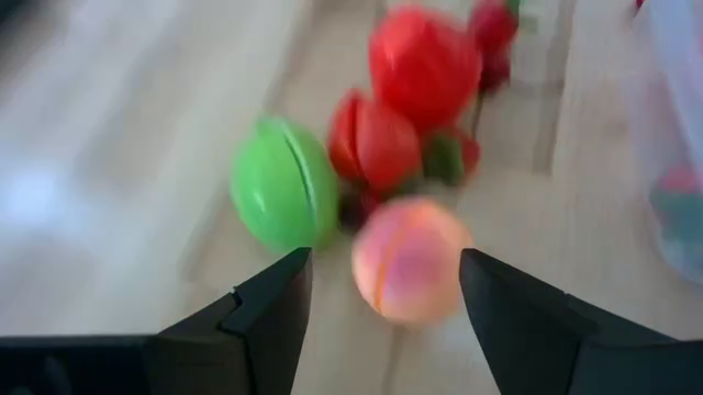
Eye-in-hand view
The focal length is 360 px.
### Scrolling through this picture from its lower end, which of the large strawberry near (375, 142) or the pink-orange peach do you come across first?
the pink-orange peach

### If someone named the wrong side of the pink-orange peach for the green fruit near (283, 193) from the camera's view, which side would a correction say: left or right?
left

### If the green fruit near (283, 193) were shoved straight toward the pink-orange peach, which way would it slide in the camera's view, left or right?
right

